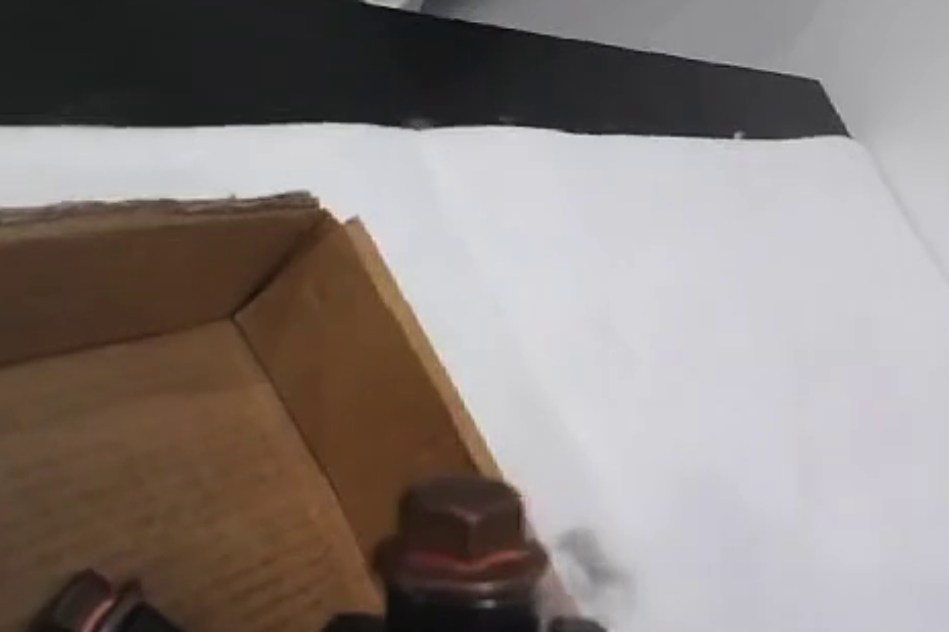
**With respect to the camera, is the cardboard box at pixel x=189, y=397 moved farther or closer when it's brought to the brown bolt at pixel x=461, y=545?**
closer

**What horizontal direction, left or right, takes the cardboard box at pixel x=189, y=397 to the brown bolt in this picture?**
right

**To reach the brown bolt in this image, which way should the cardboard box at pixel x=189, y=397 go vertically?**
down

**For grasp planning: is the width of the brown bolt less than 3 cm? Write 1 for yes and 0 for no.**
1

